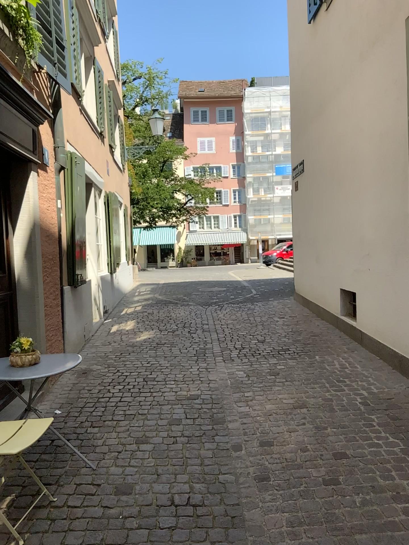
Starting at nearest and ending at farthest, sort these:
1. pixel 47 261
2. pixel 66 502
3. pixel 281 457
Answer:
pixel 66 502 < pixel 281 457 < pixel 47 261

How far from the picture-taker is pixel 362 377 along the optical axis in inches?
164

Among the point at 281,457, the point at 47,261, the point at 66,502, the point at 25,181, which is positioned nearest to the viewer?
the point at 66,502

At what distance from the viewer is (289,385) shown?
4098 mm

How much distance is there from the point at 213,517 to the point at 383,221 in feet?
11.1

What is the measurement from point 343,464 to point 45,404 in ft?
7.74

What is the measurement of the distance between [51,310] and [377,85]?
386 centimetres

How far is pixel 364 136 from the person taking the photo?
485 centimetres

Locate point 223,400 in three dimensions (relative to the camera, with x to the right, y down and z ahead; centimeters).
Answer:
(15, 109, 385)

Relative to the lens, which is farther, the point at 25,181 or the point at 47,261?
the point at 47,261

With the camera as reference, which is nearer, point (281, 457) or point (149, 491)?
point (149, 491)

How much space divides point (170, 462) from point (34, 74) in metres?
3.52

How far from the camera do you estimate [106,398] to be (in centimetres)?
392

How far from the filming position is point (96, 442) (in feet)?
10.1

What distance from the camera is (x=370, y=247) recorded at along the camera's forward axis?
489cm

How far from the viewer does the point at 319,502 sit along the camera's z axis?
7.79ft

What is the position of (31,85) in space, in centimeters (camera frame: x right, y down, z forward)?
(-155, -166, 408)

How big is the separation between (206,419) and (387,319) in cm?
222

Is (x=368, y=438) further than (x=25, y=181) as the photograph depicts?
No

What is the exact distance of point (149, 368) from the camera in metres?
4.80

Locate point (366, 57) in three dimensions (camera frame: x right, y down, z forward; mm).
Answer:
(1659, -2200, 4695)

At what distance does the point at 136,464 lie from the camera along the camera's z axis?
2.82m

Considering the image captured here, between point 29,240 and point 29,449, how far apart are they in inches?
74.1
